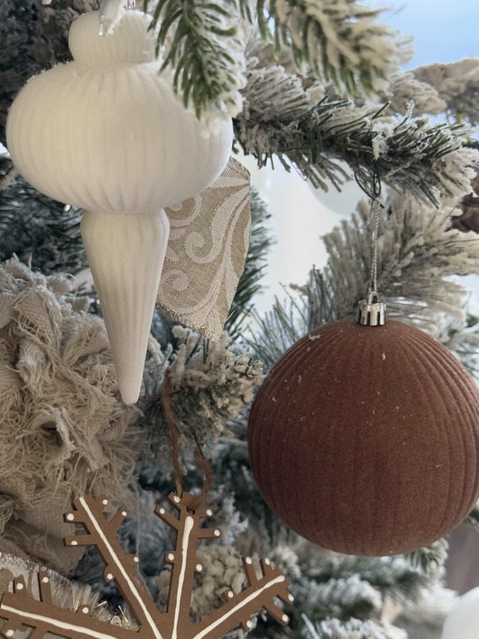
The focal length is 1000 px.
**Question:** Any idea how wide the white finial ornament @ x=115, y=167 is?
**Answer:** The white finial ornament @ x=115, y=167: about 6.9 cm.

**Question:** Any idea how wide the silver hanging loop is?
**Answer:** The silver hanging loop: about 0.3 cm.

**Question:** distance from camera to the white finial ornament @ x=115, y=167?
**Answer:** The camera is 33.1 cm from the white finial ornament @ x=115, y=167.

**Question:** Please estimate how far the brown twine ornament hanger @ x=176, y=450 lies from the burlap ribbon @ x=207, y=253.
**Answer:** roughly 9.1 cm

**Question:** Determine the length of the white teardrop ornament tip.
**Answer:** Around 6.9 cm, longest side.

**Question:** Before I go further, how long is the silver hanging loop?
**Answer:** I'd put the silver hanging loop at 5.8 cm.

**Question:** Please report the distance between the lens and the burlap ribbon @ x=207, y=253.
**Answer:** Somewhere near 43.6 cm.

